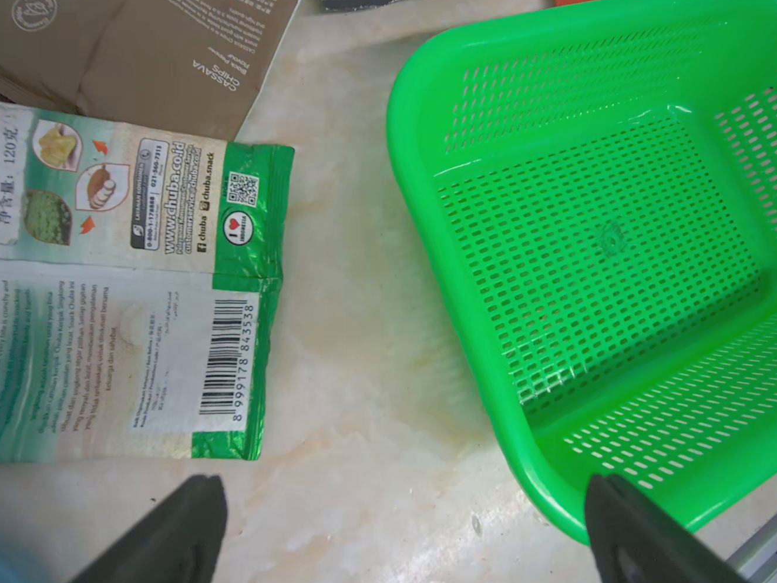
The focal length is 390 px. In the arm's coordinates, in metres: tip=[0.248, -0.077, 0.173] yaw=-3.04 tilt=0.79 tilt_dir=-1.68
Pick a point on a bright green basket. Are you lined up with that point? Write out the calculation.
Bright green basket: at (675, 205)
Going straight down, the gripper lands at: (336, 425)
Gap right in the picture ≈ 0.280 m
Gap up in the picture ≈ 0.159 m
Picture right, in the arm's axes = (cos(yaw), sin(yaw)) = (cos(-3.04), sin(-3.04)) = (-0.995, -0.101)
Picture up, in the arm's axes = (-sin(yaw), cos(yaw)) = (0.101, -0.995)
Move = gap right * picture right + gap up * picture up = 0.280 * (-0.995, -0.101) + 0.159 * (0.101, -0.995) = (-0.263, -0.186) m
New position = tip + move = (0.248, -0.077) + (-0.263, -0.186) = (-0.015, -0.263) m
Distance to move = sqrt((-0.263)^2 + (-0.186)^2) = 0.322 m
Lined up (within 0.02 m)? 0.322 >= 0.02, so no
